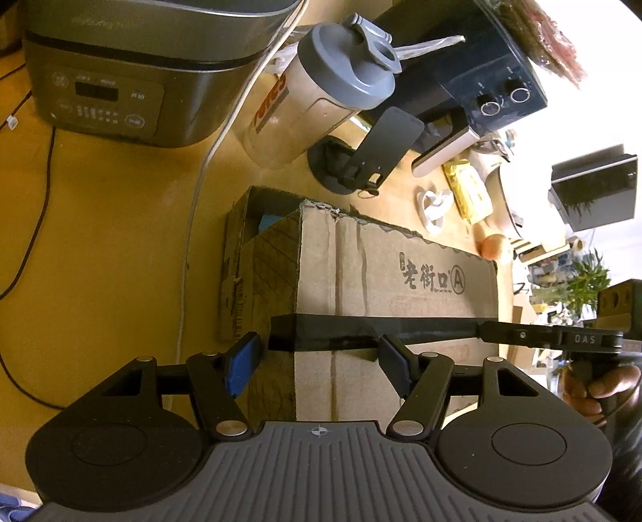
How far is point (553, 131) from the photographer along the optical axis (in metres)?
0.832

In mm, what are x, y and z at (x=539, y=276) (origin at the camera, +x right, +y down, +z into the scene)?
(1684, 40, 1818)

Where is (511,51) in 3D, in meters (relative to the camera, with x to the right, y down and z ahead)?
(0.241, -0.274, 0.235)

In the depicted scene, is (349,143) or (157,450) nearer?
(157,450)

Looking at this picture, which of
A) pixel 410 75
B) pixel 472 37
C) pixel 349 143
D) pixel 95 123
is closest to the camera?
pixel 95 123

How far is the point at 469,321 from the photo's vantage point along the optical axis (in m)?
0.208

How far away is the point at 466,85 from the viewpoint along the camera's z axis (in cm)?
31.6

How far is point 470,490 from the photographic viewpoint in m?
0.038

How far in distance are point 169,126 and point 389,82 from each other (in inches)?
7.26

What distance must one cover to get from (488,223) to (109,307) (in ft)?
2.443

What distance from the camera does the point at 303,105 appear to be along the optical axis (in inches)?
9.02

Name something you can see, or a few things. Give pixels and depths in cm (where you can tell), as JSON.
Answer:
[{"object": "black phone stand", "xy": [373, 153], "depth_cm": 31.9}, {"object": "shaker bottle", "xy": [321, 100], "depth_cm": 21.7}, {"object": "grey cooker", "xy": [112, 80], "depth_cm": 13.5}, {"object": "brown cardboard box", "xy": [401, 273], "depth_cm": 16.4}, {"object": "white cable", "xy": [196, 193]}, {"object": "open cardboard tray", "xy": [257, 209], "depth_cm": 24.4}]

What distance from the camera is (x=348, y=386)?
13.0 cm

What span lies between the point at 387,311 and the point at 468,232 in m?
0.532

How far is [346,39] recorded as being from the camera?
0.180m

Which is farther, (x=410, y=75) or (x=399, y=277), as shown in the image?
(x=410, y=75)

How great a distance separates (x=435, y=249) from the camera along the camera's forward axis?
0.190 m
